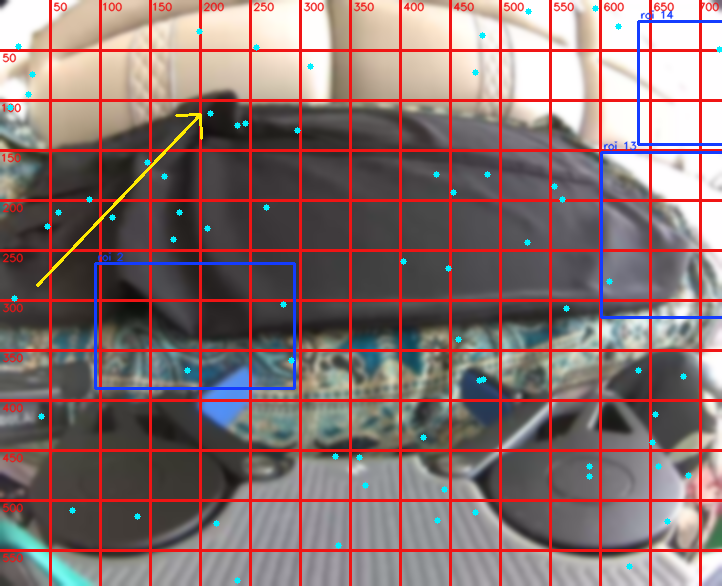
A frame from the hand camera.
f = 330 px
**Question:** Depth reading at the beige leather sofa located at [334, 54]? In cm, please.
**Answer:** Around 51.8 cm

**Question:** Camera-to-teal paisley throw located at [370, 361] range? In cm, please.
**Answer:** Around 19.9 cm

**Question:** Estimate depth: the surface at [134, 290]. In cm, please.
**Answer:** Around 18.1 cm

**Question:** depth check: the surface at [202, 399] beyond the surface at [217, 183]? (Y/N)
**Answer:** N

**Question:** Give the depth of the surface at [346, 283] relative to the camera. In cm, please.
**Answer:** Around 22.3 cm

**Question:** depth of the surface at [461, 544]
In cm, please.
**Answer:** Around 3.6 cm

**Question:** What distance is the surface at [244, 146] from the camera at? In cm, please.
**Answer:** Around 33.0 cm

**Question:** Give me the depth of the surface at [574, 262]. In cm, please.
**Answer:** Around 25.1 cm

